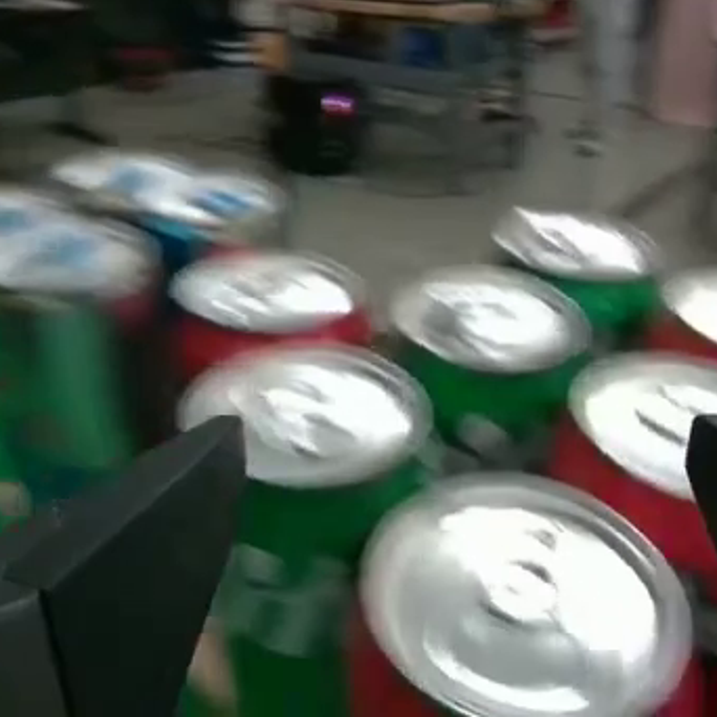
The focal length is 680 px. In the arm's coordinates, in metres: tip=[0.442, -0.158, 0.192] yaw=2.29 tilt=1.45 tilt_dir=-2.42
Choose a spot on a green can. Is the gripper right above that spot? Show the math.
Green can: pixel (585, 254)
Spot straight below the gripper: (479, 594)
Error right in the picture ≈ 0.047 m
Error up in the picture ≈ 0.134 m
Picture right, in the arm's axes = (cos(yaw), sin(yaw)) = (cos(2.29), sin(2.29)) = (-0.659, 0.752)
Picture up, in the arm's axes = (-sin(yaw), cos(yaw)) = (-0.752, -0.659)
Move = error right × picture right + error up × picture up = 0.047 × (-0.659, 0.752) + 0.134 × (-0.752, -0.659) = (-0.132, -0.053) m
Goal = tip + move = (0.442, -0.158) + (-0.132, -0.053) = (0.310, -0.211) m
Distance to move = √((-0.132)² + (-0.053)²) = 0.142 m
Lined up (within 0.02 m)? 0.142 ≥ 0.02, so no
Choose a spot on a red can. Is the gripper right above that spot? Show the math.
Red can: pixel (265, 298)
Spot straight below the gripper: (479, 594)
Error right in the picture ≈ -0.059 m
Error up in the picture ≈ 0.103 m
Picture right, in the arm's axes = (cos(yaw), sin(yaw)) = (cos(2.29), sin(2.29)) = (-0.659, 0.752)
Picture up, in the arm's axes = (-sin(yaw), cos(yaw)) = (-0.752, -0.659)
Move = error right × picture right + error up × picture up = -0.059 × (-0.659, 0.752) + 0.103 × (-0.752, -0.659) = (-0.039, -0.112) m
Goal = tip + move = (0.442, -0.158) + (-0.039, -0.112) = (0.403, -0.270) m
Distance to move = √((-0.039)² + (-0.112)²) = 0.119 m
Lined up (within 0.02 m)? 0.119 ≥ 0.02, so no
